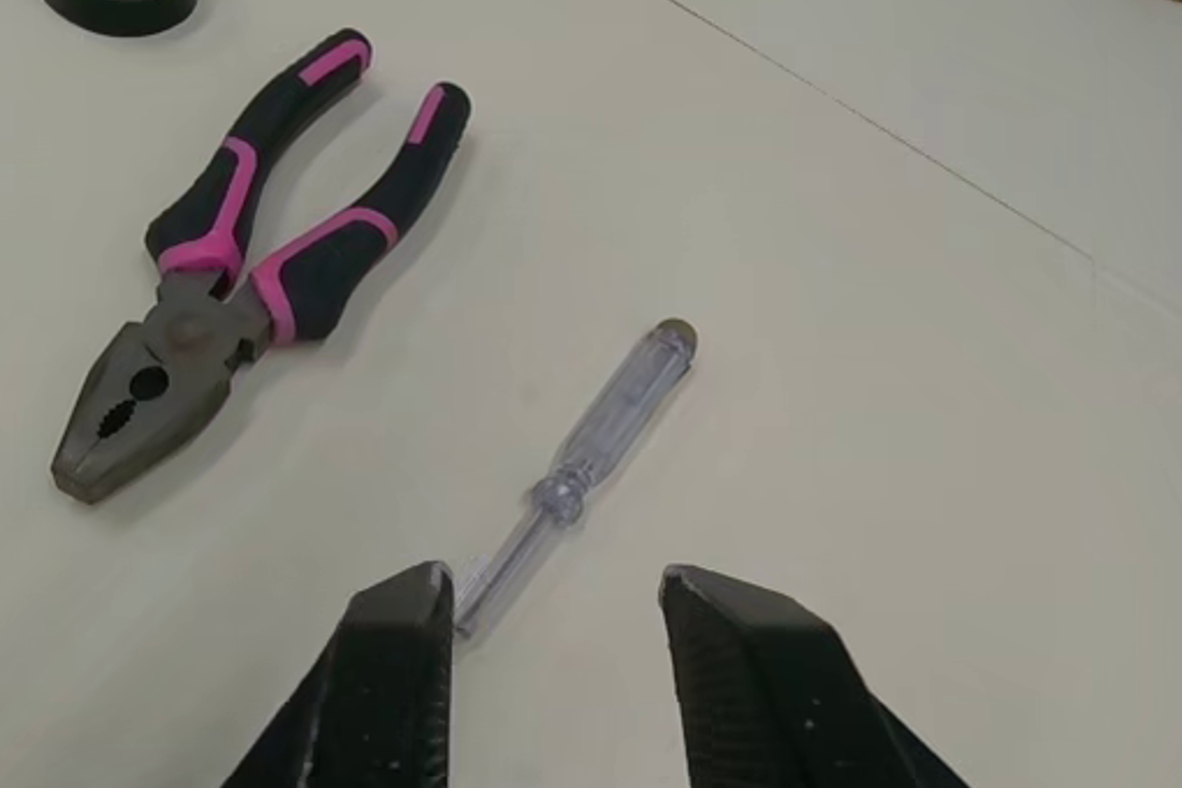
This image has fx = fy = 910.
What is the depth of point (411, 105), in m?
0.259
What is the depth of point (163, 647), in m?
0.182
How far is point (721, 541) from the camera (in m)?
0.227
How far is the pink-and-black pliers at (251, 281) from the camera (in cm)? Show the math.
Real size ~ 4.6 cm
Opposite edges: (167, 212), (321, 338)
Size in pixels = sqrt((321 - 167)**2 + (338 - 212)**2) = 199 px
Distance from the camera = focal length * real size / size in pixels = 910 * 4.6 / 199 = 21.0 cm
